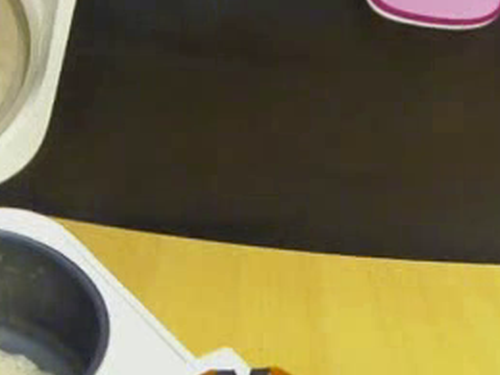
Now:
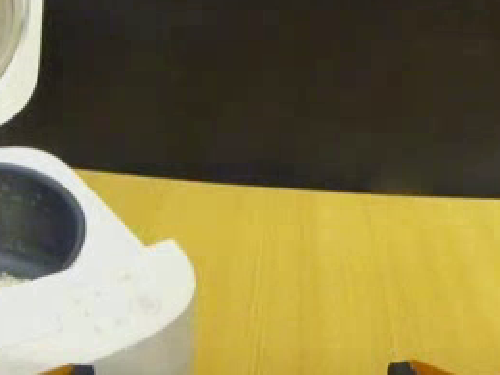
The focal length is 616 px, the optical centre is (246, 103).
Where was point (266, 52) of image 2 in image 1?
[291, 111]
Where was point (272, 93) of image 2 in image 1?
[290, 153]
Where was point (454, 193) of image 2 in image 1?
[457, 256]
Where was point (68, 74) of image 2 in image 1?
[66, 120]
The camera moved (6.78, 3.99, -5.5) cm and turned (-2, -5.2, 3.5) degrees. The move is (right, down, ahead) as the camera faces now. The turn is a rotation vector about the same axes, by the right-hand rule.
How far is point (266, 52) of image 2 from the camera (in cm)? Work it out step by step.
In image 1: (291, 111)
Lens distortion: too large to triangulate
Depth ≈ 57.9 cm
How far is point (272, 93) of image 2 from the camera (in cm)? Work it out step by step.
In image 1: (290, 153)
Lens distortion: too large to triangulate
Depth ≈ 61.2 cm
